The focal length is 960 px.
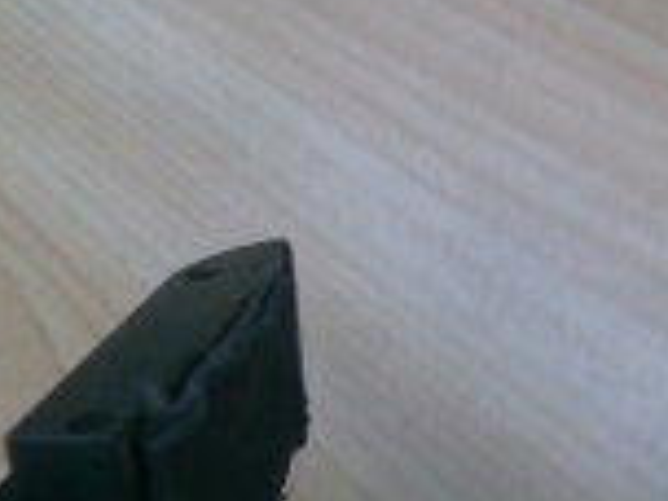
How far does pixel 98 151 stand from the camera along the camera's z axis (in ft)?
0.477

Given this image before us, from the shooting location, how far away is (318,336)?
5.12 inches

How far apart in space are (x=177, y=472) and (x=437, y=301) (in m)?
0.065

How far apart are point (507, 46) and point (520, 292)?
43 mm

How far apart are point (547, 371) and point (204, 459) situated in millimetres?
62

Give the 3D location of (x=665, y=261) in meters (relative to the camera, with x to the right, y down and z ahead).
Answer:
(0.047, 0.002, 0.130)

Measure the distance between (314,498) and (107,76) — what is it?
2.79 inches

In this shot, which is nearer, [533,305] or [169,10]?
[533,305]

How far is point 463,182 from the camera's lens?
139 mm

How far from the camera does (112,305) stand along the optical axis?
13.4 cm

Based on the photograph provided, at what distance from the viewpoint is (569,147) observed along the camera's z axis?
140 millimetres

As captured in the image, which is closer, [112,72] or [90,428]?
[90,428]

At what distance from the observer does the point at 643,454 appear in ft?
0.387

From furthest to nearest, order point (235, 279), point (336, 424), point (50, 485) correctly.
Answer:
point (336, 424) > point (235, 279) > point (50, 485)

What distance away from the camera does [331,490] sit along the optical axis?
0.394 ft

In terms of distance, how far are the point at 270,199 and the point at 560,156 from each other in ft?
0.139

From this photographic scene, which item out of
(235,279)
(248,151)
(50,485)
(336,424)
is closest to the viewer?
(50,485)

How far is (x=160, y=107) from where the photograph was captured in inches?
5.84

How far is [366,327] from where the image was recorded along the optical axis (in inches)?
5.10

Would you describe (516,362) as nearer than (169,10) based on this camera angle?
Yes

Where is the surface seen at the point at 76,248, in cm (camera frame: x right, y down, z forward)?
(-3.3, 0.0, 13.8)

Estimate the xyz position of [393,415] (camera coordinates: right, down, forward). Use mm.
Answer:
(8, 21, 124)
